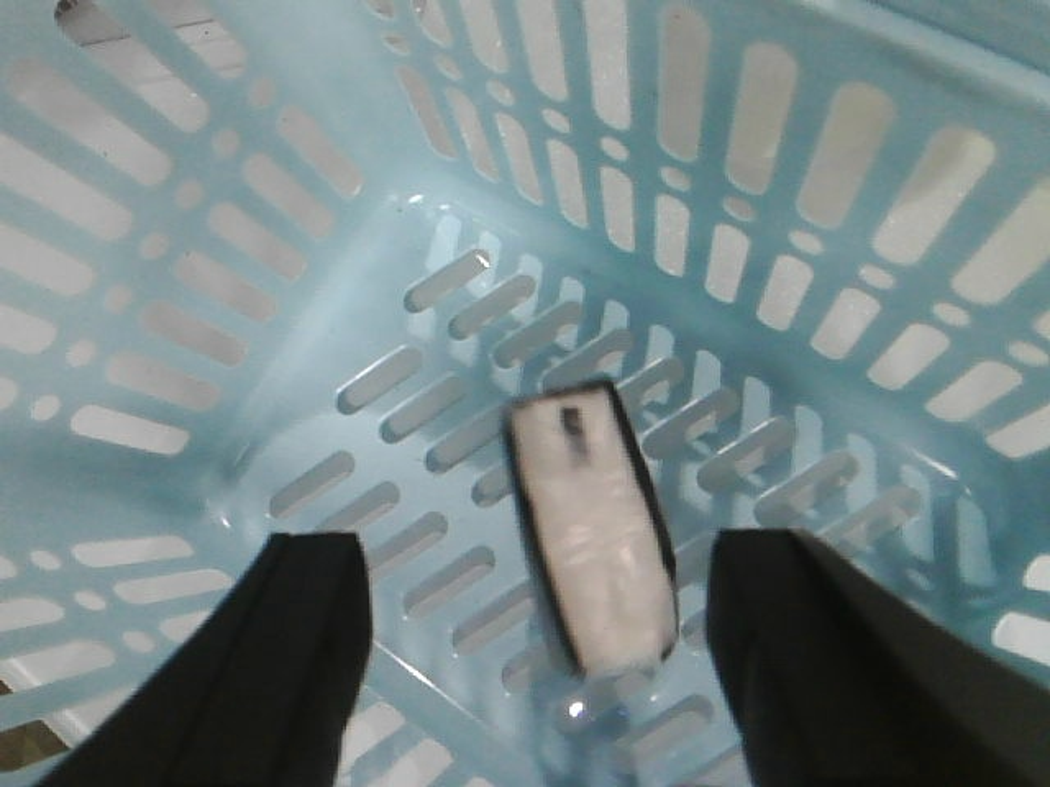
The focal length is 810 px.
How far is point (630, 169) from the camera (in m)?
0.229
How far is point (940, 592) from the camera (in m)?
0.265
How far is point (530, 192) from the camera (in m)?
0.288
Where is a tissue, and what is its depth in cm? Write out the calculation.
Location: (591, 527)
Edge pixels: (523, 548), (661, 516)
Apparent size = √((661 - 523)² + (548 - 516)²) = 142 px
Actual size ≈ 3.2 cm
Distance = focal length · actual size / apparent size = 810 · 3.2 / 142 = 18.3 cm
